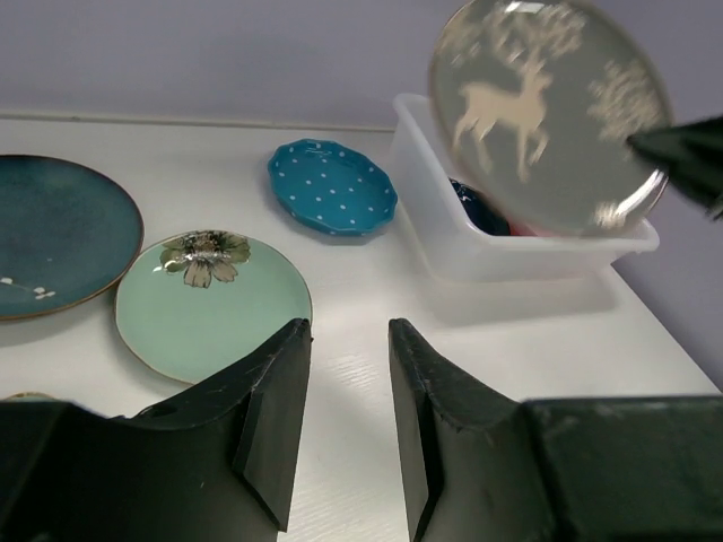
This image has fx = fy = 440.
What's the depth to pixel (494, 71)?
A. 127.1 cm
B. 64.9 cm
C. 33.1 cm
C
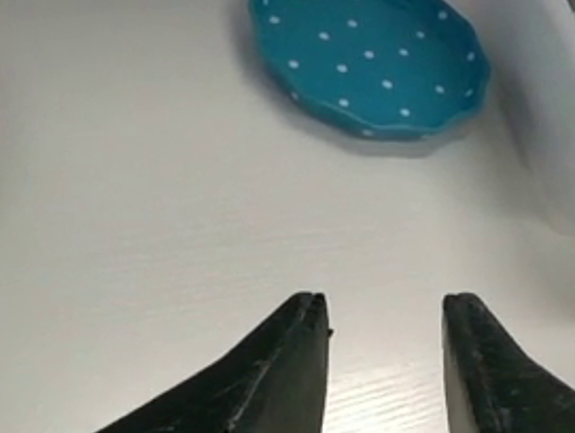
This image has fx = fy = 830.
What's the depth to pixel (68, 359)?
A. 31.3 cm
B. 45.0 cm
B
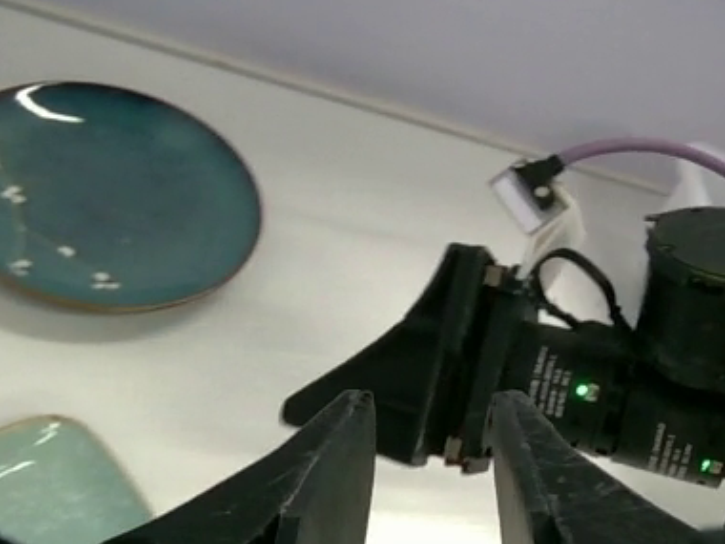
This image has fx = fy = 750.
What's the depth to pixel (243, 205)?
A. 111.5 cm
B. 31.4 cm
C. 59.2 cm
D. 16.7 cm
C
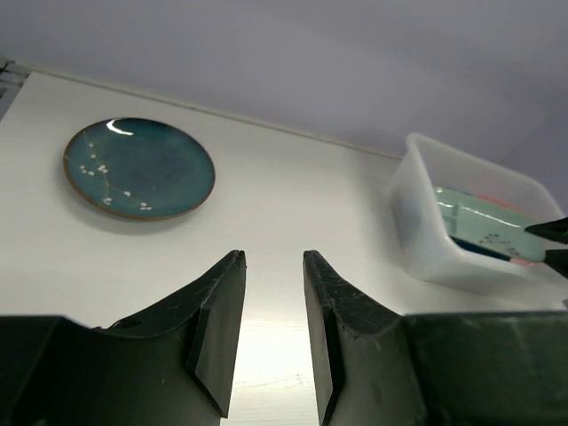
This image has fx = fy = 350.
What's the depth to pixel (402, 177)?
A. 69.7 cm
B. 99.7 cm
A
